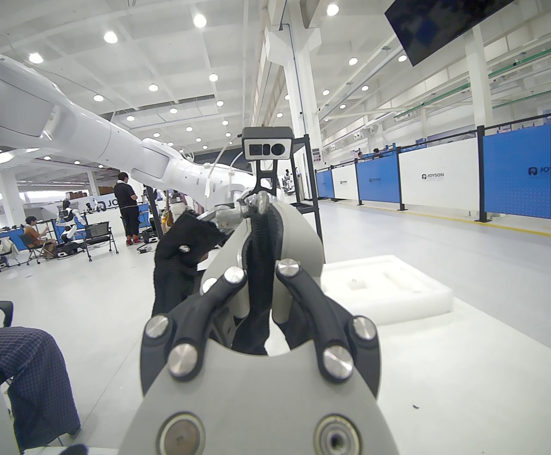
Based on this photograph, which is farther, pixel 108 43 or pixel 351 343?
pixel 108 43

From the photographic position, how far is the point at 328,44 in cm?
373.8

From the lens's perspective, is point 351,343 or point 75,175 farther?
point 75,175

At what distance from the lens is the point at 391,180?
146.64 inches

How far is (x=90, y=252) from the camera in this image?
4.237 meters

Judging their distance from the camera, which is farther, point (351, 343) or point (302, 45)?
point (302, 45)

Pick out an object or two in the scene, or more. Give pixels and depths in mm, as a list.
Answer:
- black sleeve (258,254): 125 mm
- tray (387,285): 449 mm

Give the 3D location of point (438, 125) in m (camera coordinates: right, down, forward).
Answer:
(3.616, -2.045, 4.074)

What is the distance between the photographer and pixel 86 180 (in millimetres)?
5701

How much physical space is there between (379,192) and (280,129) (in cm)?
442.6

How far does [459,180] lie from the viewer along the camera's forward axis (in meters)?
2.621

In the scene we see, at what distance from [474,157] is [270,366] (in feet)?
11.743

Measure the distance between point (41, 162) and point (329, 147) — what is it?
25.196 ft

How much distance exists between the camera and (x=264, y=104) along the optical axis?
5562 mm

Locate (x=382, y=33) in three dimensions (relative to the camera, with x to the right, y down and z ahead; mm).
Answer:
(2155, -3512, 3536)

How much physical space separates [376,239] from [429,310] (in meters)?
2.382

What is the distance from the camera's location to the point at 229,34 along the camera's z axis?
3575mm

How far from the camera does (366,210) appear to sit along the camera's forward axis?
13.992 ft
